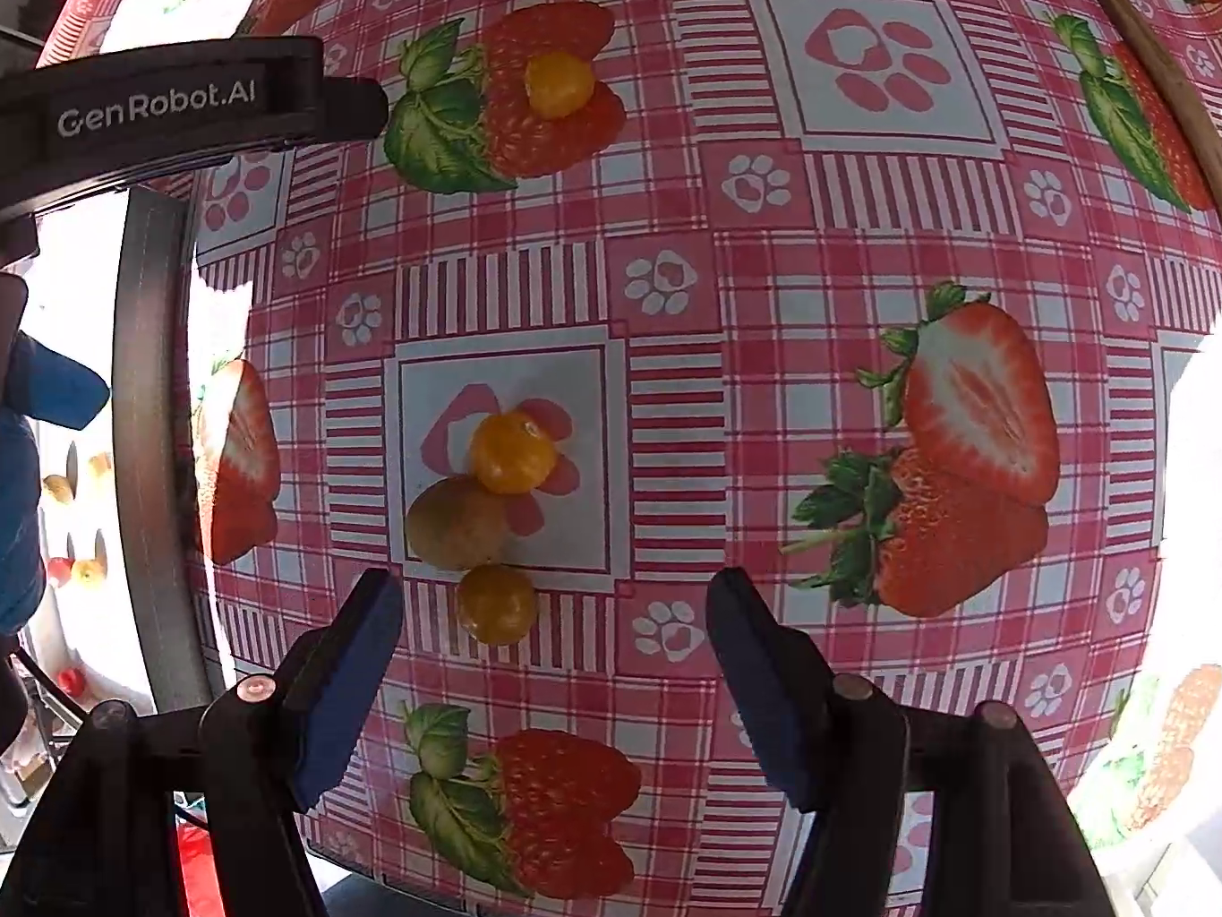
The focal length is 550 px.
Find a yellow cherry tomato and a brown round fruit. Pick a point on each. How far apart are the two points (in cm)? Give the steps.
Yellow cherry tomato: at (558, 79), depth ≈ 13.3 cm
Brown round fruit: at (454, 523), depth ≈ 13.8 cm
Difference across the image ≈ 12.6 cm
Depth difference = 13.8 − 13.3 = 0.5 cm
Straight-line distance = √(difference across the image² + depth difference²) = √(12.6² + 0.5²) = 12.6 cm
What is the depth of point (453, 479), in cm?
14.5
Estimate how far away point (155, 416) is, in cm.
19.4
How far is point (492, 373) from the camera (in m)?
0.157
